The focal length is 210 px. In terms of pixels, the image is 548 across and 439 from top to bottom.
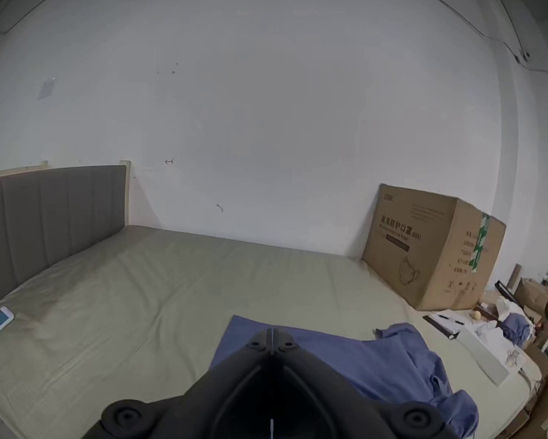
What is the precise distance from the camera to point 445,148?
1183mm

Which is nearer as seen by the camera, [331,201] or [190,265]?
[190,265]

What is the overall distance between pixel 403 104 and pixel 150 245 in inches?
66.71

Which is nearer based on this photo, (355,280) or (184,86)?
(355,280)

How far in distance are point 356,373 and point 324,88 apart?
131.4 cm

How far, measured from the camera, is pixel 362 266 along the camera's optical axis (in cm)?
111.7

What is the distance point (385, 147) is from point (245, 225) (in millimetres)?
992

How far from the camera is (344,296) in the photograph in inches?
29.73

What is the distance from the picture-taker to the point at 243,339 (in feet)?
1.465

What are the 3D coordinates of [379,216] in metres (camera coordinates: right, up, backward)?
(0.637, 0.030, -1.180)

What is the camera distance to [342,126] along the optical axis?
112.4 cm

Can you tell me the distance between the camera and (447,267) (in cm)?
67.2

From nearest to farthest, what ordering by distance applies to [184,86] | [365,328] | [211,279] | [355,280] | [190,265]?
[365,328]
[211,279]
[190,265]
[355,280]
[184,86]

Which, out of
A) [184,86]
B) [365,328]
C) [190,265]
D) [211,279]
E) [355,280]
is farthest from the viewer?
[184,86]

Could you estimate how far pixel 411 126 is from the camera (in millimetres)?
1141

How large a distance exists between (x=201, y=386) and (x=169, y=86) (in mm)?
1390

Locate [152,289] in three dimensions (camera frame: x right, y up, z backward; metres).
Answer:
(-0.378, -0.209, -0.564)

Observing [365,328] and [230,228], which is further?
[230,228]

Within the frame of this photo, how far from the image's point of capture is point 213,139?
109.0 centimetres

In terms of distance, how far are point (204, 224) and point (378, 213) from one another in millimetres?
1044

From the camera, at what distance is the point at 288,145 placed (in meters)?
1.131

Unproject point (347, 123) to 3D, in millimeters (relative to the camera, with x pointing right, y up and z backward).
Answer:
(427, 566, -1122)

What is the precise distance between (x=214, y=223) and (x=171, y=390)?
38.40 inches
